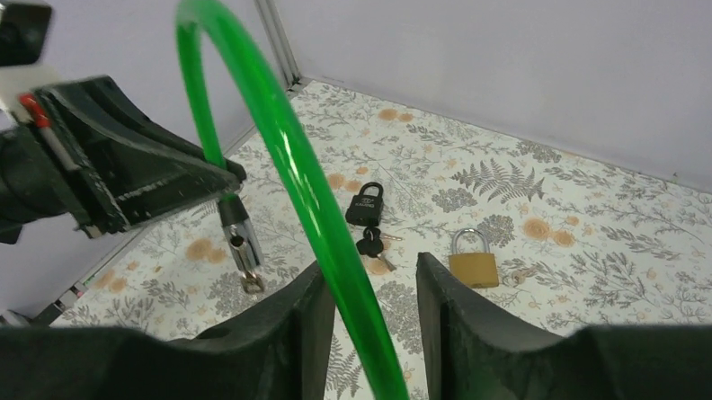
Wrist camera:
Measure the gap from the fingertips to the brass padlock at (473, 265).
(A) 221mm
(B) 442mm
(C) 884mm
B
